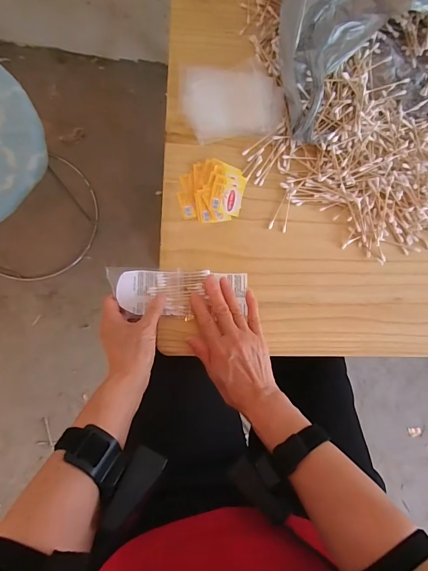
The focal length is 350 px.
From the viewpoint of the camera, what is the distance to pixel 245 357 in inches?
15.72

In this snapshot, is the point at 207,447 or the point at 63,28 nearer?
the point at 207,447

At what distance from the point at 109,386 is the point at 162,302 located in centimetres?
12.6

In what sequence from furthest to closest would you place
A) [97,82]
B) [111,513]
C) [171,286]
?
[97,82] > [171,286] > [111,513]

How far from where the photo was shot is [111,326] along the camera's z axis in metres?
0.393

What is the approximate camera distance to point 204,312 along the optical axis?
43.0 cm

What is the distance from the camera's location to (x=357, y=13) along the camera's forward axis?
0.460 meters

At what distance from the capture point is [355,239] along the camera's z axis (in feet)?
1.605

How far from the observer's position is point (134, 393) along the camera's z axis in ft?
1.156

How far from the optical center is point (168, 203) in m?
0.460

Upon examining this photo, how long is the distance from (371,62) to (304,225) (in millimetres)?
235

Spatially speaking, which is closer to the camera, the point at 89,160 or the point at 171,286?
the point at 171,286

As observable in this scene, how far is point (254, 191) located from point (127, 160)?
0.590 m

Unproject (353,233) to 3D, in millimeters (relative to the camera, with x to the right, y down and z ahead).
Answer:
(196, -73, 491)

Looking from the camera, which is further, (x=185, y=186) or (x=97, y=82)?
(x=97, y=82)

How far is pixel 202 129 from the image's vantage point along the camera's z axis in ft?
1.521

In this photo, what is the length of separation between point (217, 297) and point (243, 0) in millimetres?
419

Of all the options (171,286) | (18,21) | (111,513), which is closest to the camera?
(111,513)

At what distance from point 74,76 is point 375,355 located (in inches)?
37.52

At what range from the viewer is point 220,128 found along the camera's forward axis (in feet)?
1.526

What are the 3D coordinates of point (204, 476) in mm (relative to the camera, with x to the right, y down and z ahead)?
(-12, 241, 441)

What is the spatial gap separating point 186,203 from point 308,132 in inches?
7.37

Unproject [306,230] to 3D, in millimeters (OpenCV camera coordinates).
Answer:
(130, -77, 487)
